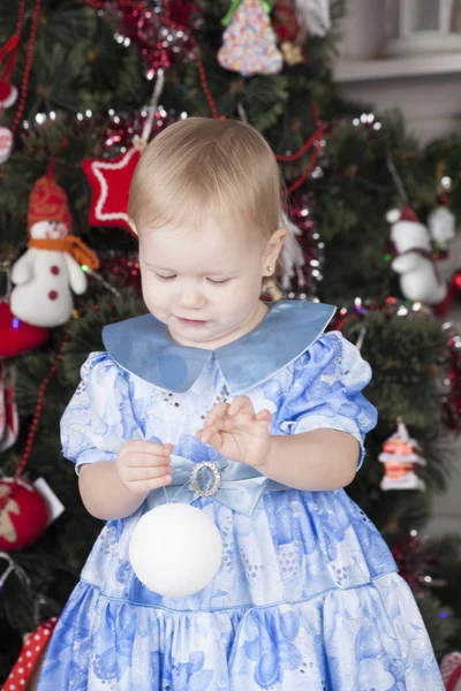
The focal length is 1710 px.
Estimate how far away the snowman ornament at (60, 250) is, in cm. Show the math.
Opposite edges: (52, 174), (17, 319)
Real size: about 15.9 cm
Apparent size = sqrt((52 - 17)^2 + (319 - 174)^2) = 149 px
Depth = focal length * real size / apparent size = 1710 * 15.9 / 149 = 182.5 cm
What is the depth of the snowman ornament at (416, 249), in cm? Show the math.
Opposite edges: (397, 209), (427, 305)
Real size: about 11.9 cm
Apparent size = sqrt((427 - 397)^2 + (305 - 209)^2) = 101 px
Depth = focal length * real size / apparent size = 1710 * 11.9 / 101 = 201.5 cm
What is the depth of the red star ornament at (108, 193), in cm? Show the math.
Opposite edges: (132, 146), (132, 231)
Real size: about 9.0 cm
Apparent size = 231 - 146 = 85 px
Depth = focal length * real size / apparent size = 1710 * 9.0 / 85 = 181.1 cm
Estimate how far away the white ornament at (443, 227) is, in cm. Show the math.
Opposite edges: (442, 205), (442, 249)
Real size: about 5.4 cm
Apparent size = 249 - 205 = 44 px
Depth = focal length * real size / apparent size = 1710 * 5.4 / 44 = 209.9 cm
